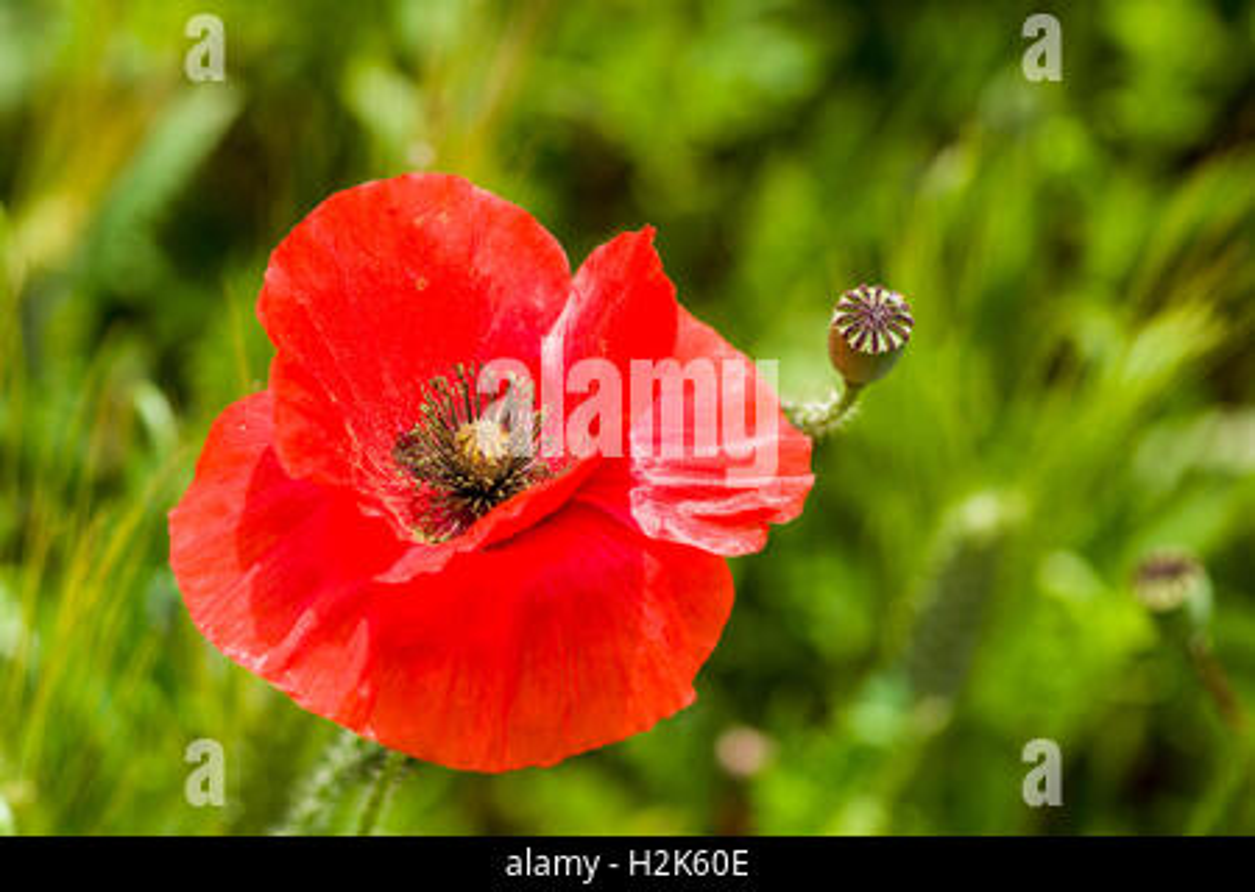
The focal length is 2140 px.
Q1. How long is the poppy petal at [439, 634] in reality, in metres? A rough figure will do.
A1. That's around 0.06 m.

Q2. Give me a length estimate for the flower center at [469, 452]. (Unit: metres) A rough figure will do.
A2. Approximately 0.02 m.

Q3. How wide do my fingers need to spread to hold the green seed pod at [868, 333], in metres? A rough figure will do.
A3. Something like 0.01 m.

